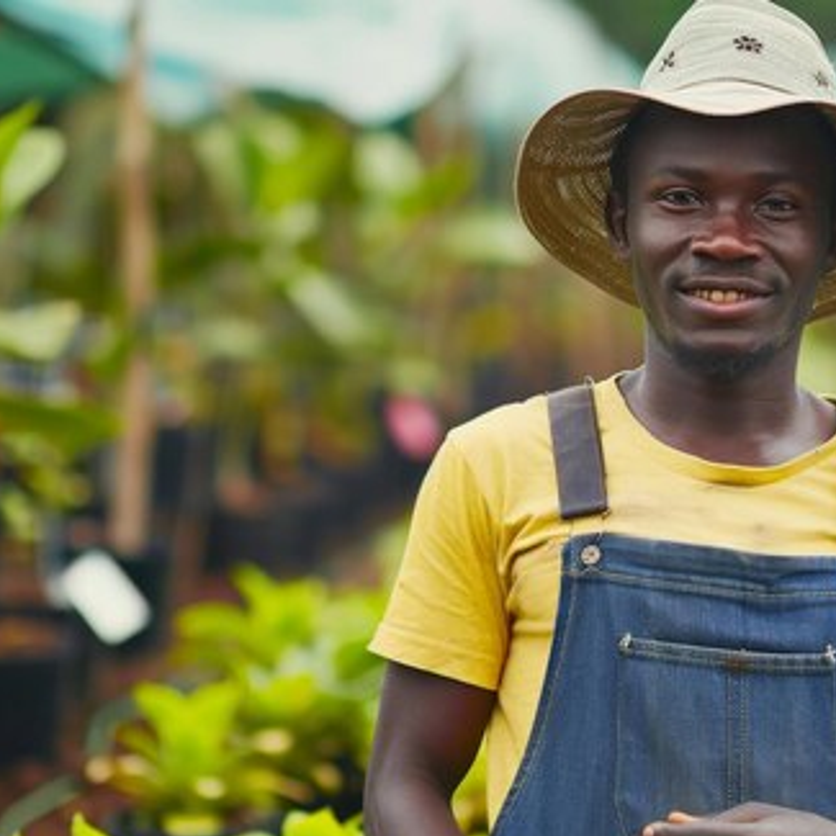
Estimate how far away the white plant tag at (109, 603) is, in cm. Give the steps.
Edges: (73, 558), (139, 634)
True size ≈ 19.7 cm
Apparent size = √((139 - 73)² + (634 - 558)²) = 101 px
Focal length ≈ 1890 px
Depth = focal length × true size / apparent size = 1890 × 19.7 / 101 = 368.6 cm
